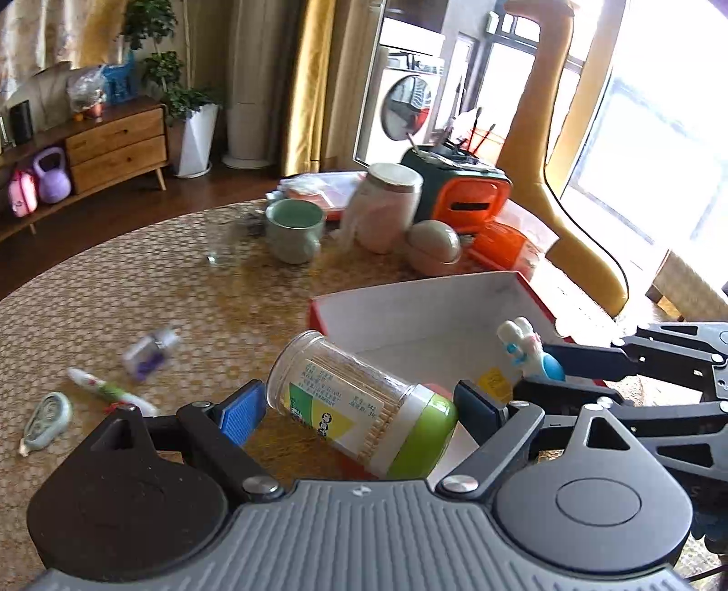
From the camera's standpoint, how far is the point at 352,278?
513 millimetres

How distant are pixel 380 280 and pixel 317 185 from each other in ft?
0.715

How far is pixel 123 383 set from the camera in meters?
0.321

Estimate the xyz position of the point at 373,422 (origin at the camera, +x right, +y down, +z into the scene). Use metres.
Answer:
(0.005, 0.045, 0.125)

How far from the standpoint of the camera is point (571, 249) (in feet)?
2.985

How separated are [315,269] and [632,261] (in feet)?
8.611

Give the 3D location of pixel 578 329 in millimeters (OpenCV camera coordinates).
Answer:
(389, 48, 521)

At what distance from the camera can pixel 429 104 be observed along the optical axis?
6.614ft

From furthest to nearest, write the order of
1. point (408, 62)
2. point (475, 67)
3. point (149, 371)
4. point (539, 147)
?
point (475, 67), point (408, 62), point (539, 147), point (149, 371)

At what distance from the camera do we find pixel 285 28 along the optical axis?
122.0 cm

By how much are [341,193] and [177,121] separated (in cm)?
128.6

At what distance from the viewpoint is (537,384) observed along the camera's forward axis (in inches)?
5.77

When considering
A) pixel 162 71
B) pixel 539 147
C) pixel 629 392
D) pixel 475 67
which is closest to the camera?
pixel 629 392

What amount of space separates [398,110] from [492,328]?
6.020ft

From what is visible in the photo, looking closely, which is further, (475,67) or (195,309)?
(475,67)

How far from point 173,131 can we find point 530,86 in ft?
5.073

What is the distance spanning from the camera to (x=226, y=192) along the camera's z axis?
5.082 ft

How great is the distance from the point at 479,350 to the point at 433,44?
215.7cm

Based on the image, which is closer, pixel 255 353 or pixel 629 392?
pixel 255 353

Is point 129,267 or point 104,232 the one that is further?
point 104,232

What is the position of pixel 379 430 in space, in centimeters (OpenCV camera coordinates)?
(0.7, 4.8, 12.2)

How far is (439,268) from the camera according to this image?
51.0cm

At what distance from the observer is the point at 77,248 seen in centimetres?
109.4
